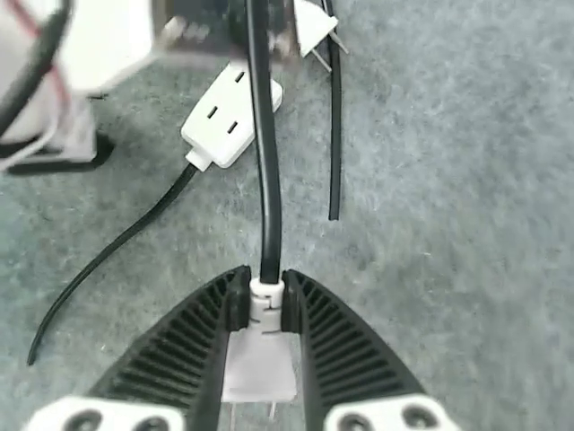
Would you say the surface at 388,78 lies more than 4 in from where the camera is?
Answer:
Yes
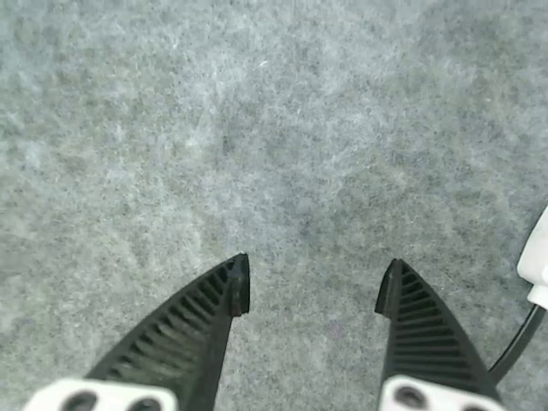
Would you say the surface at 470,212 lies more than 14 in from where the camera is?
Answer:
No
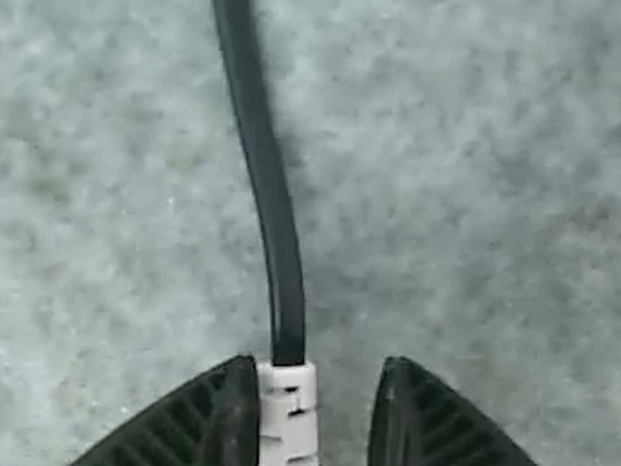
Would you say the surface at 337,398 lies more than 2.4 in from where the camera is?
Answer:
Yes
